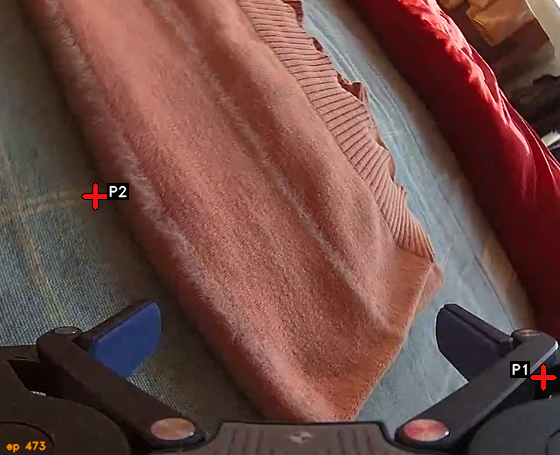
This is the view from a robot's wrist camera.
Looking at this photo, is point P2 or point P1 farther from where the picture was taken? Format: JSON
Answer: {"answer": "point P2"}
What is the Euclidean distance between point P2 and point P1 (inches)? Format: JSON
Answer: {"answer_in": 7.1}
